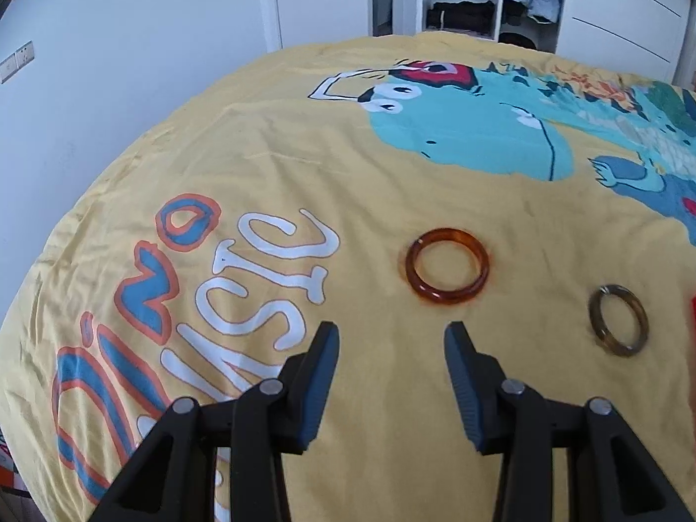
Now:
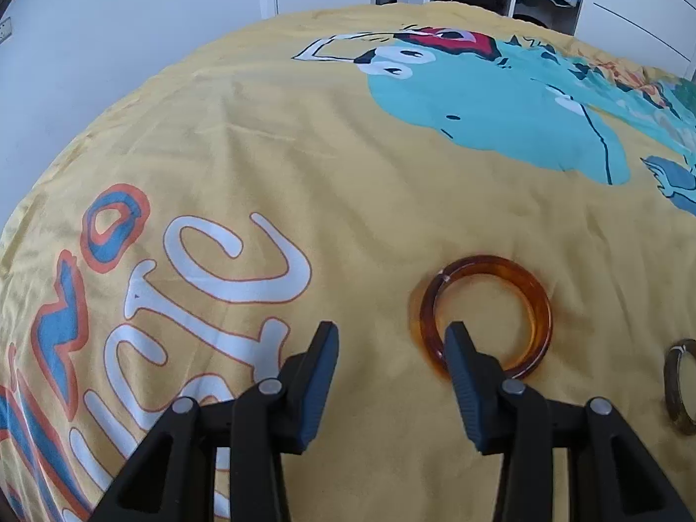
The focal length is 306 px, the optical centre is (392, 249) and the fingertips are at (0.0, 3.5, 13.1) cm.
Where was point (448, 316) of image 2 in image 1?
[423, 265]
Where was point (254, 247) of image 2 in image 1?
[304, 228]
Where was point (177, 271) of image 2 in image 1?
[251, 244]
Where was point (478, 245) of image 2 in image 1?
[441, 223]
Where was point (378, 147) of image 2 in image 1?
[377, 166]
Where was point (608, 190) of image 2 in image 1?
[546, 184]
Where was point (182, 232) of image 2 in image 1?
[250, 222]
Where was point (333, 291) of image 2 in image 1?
[353, 252]
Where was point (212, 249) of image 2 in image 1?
[274, 231]
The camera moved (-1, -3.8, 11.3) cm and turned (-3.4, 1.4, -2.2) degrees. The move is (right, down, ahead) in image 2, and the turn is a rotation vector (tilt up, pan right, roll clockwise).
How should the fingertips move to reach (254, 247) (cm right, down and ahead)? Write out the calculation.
Match in image 1: (304, 228)
Lens distortion: too large to triangulate
Depth: about 16.6 cm
Right of the camera: about -8.1 cm
Down from the camera: about -0.1 cm
Offset = (right, down, depth) - fingertips = (-8.1, -0.1, 16.6) - (0.0, 3.5, 13.1) = (-8.1, -3.6, 3.5) cm
Would the fingertips close on that exact spot? no
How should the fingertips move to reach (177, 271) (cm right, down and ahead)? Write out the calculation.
Match in image 1: (251, 244)
Lens distortion: too large to triangulate
Depth: about 15.0 cm
Right of the camera: about -12.9 cm
Down from the camera: about 1.3 cm
Offset = (right, down, depth) - fingertips = (-12.9, 1.3, 15.0) - (0.0, 3.5, 13.1) = (-12.9, -2.2, 1.9) cm
Would the fingertips close on that exact spot? no
